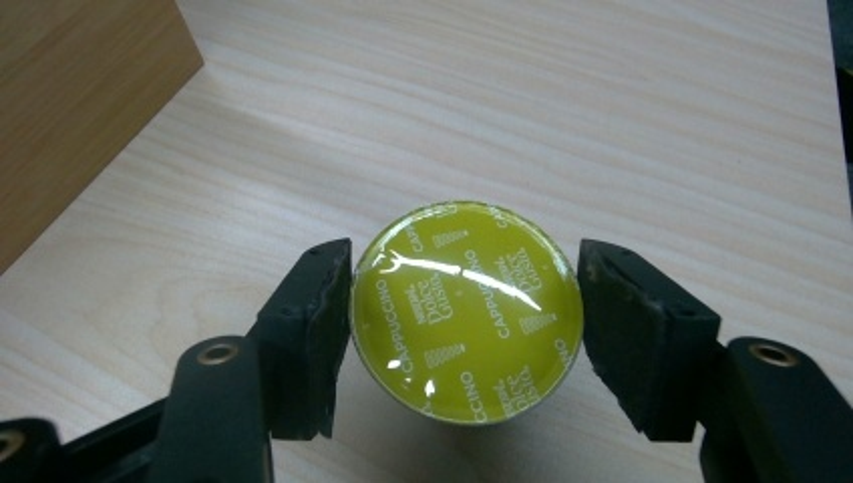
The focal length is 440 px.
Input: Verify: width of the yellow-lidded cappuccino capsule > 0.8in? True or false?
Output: true
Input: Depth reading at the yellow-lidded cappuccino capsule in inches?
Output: 3.3in
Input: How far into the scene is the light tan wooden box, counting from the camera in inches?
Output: 5.8in
